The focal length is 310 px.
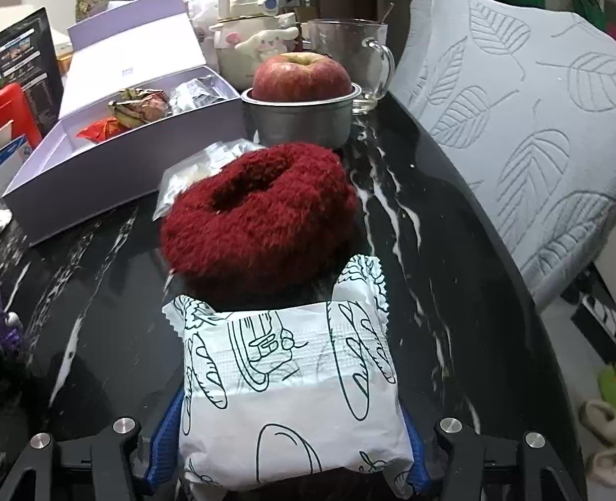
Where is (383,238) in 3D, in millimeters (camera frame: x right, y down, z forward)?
(45, -8, 183)

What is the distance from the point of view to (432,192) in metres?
0.219

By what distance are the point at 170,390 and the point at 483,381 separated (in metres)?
0.130

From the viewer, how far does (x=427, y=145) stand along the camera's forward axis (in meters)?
0.276

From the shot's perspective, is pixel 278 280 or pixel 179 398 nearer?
pixel 179 398

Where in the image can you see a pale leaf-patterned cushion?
(545, 112)

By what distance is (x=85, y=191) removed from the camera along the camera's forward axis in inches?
7.90

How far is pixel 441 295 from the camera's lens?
15.3 centimetres

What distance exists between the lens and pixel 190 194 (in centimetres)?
14.5

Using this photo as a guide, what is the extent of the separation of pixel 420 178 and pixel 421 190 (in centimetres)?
1.7

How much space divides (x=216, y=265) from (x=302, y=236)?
39mm

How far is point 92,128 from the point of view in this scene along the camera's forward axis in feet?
0.977

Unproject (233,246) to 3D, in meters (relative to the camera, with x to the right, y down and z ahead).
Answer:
(-0.030, -0.002, 0.124)

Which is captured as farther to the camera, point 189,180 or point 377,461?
point 189,180

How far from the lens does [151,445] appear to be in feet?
0.202

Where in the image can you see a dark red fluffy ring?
(259, 228)

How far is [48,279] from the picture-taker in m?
0.169

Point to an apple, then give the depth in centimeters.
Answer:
(301, 77), 19.6 centimeters

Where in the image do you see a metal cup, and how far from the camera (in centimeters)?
(298,122), 21.2 centimeters

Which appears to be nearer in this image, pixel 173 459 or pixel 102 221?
pixel 173 459

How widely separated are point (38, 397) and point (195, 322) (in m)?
0.123
